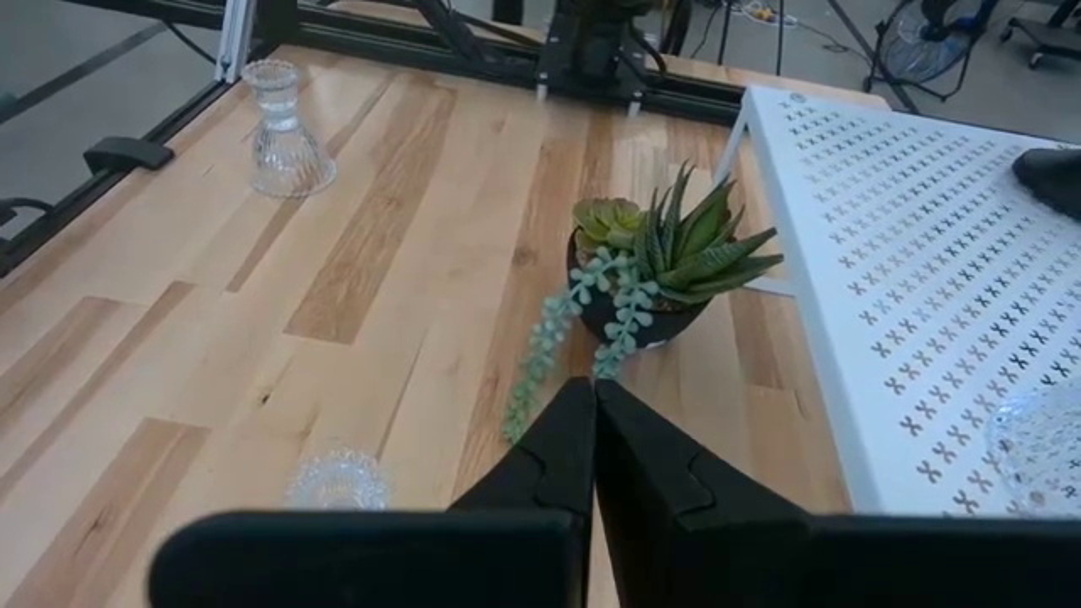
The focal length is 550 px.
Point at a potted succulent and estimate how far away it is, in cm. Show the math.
Location: (654, 260)
Edges: (573, 235), (648, 345)
Size in pixels = √((648 − 573)² + (345 − 235)²) = 133 px
Real size ≈ 8.6 cm
Distance = focal length × real size / size in pixels = 550 × 8.6 / 133 = 35.6 cm
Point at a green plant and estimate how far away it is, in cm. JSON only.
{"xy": [693, 255], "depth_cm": 31.4}
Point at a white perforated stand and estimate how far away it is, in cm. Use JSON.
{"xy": [933, 262], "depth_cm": 24.1}
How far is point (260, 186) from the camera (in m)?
0.449
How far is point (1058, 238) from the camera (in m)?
0.269
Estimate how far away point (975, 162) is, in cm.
31.2
